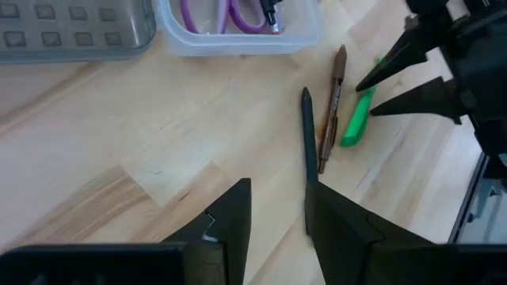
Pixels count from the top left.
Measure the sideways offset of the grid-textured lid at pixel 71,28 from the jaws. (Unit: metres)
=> 0.128m to the left
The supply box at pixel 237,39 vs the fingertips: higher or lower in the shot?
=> higher
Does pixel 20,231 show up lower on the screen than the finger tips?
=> yes
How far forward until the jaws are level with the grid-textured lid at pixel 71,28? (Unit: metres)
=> 0.080m
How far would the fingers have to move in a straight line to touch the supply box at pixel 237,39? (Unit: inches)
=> 4.5in
